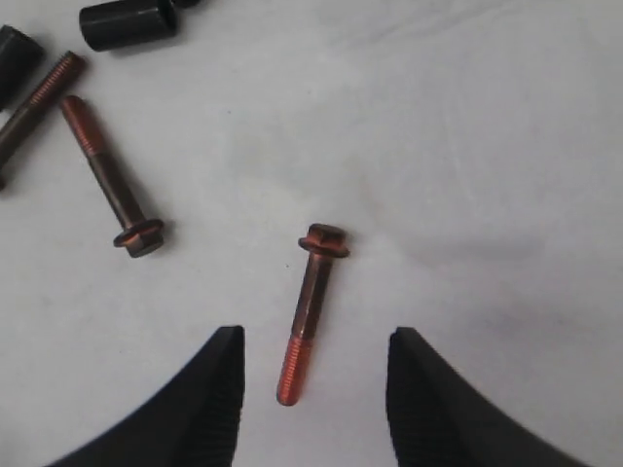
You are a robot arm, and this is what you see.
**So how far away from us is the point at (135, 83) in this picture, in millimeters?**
Approximately 186 mm.

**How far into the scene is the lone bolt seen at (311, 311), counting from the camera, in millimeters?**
Approximately 182 mm.

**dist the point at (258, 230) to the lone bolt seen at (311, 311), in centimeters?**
Approximately 3.8 cm.

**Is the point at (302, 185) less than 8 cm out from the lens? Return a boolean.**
False

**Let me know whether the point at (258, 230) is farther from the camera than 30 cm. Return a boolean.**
False

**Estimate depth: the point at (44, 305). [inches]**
Approximately 7.7 in.

